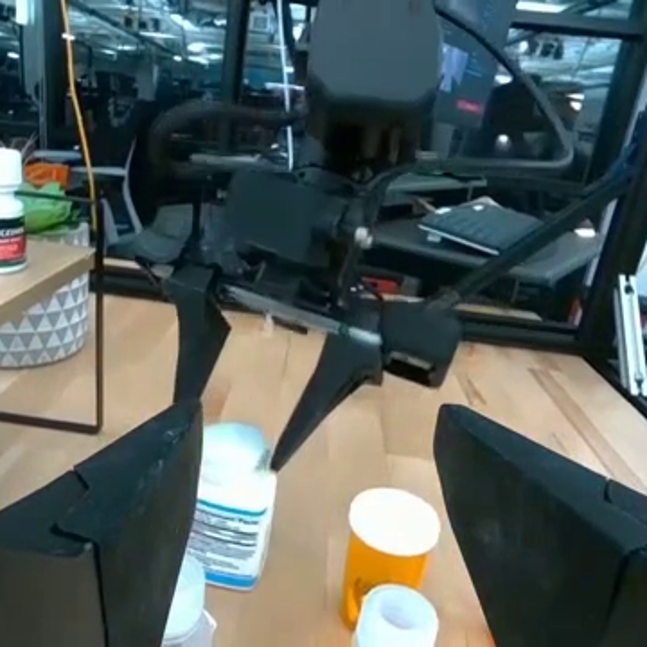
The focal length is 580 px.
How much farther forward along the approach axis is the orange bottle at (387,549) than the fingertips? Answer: Roughly 0.130 meters ahead of the tips.
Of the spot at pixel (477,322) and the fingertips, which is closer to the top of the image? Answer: The spot at pixel (477,322) is nearer the top of the image than the fingertips.
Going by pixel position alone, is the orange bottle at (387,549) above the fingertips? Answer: No.
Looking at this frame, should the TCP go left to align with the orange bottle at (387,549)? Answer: no
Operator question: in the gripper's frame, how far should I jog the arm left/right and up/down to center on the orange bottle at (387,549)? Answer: Move the gripper 0.046 meters to the right and 0.139 meters down.
